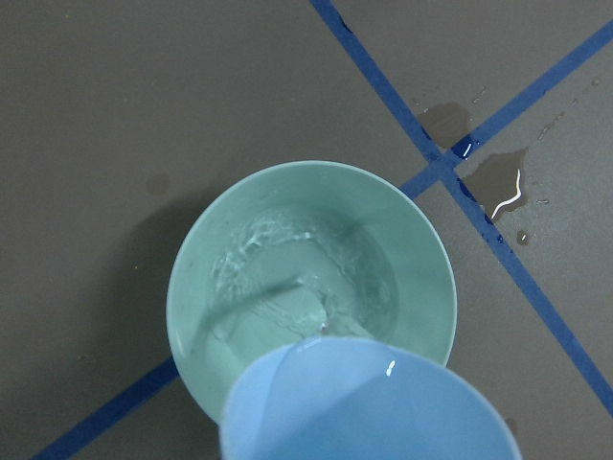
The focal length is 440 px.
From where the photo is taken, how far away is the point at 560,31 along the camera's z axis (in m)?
0.27

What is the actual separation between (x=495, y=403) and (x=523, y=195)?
4.58 inches

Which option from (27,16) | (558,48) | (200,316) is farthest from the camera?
(558,48)

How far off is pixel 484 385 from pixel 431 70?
17.6 cm

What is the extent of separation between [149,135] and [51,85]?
5.3cm

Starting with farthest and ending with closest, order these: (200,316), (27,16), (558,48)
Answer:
1. (558,48)
2. (27,16)
3. (200,316)

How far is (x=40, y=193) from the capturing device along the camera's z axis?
0.21 m

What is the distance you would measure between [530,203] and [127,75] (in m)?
0.23

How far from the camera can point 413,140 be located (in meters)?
0.24

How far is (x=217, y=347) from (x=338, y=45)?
6.76 inches

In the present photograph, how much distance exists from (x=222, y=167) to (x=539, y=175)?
0.592 feet

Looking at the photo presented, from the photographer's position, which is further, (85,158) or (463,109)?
(463,109)

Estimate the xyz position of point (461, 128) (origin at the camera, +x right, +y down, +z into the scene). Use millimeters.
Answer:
(88, -56, 251)

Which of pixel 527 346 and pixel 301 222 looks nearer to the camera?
pixel 301 222

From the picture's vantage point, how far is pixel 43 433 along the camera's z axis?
20.0cm

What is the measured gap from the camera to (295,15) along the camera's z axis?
9.54 inches

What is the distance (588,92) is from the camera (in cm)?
26.8

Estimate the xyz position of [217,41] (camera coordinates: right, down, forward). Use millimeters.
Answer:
(-47, -99, 234)

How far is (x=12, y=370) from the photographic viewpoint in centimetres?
20.0

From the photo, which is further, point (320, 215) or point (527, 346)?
point (527, 346)

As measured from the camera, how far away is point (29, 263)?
0.21 metres

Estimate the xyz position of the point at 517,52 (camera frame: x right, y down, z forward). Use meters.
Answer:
(0.126, -0.105, 0.263)

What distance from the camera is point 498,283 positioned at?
9.61 inches
